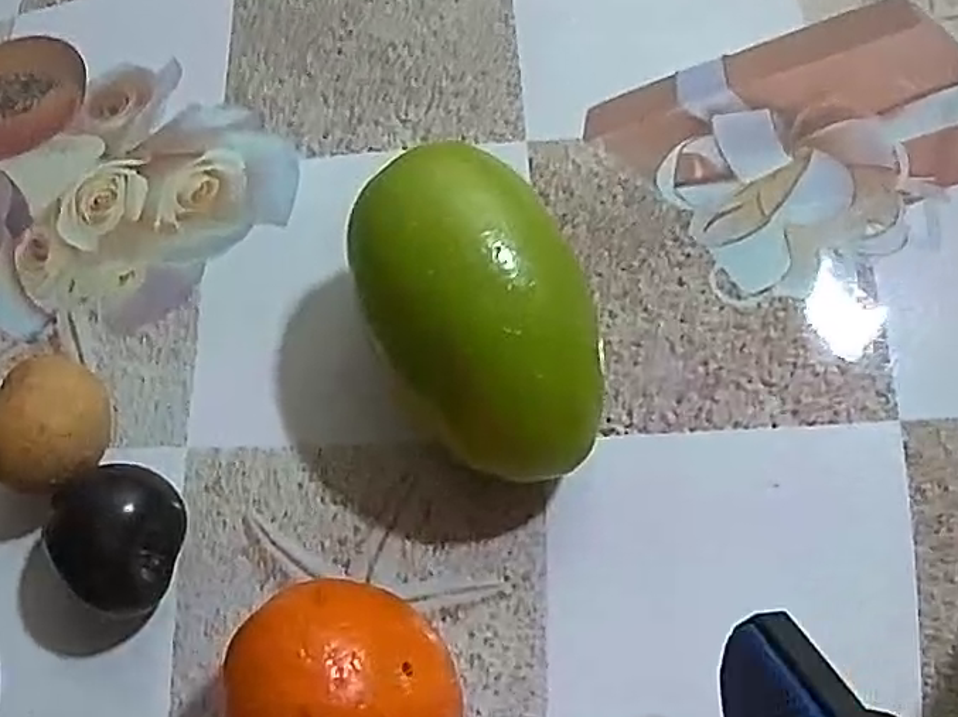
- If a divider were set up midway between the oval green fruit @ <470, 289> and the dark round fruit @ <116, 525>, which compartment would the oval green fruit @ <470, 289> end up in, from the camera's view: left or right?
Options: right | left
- right
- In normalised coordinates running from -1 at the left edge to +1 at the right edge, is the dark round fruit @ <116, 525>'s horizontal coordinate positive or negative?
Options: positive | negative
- negative
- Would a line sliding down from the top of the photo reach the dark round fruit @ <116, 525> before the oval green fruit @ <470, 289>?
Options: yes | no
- no
